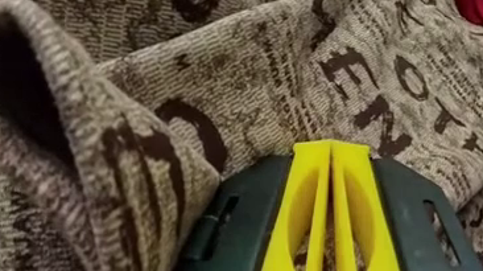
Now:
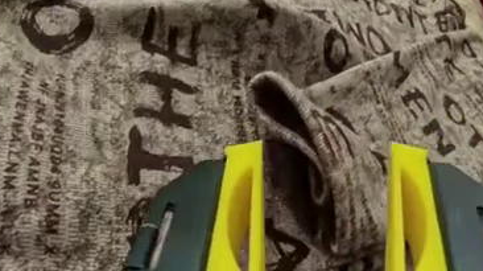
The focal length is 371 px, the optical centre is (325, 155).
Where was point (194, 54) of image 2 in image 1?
out of view
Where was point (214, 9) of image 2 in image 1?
out of view
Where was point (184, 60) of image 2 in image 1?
out of view
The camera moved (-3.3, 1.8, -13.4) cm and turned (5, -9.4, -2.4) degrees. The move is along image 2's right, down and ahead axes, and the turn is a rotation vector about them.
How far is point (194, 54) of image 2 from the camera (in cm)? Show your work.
Match in image 1: out of view, so can't triangulate
Depth ≈ 21.1 cm
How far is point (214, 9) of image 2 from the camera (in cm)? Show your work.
Match in image 1: out of view, so can't triangulate
Depth ≈ 21.4 cm
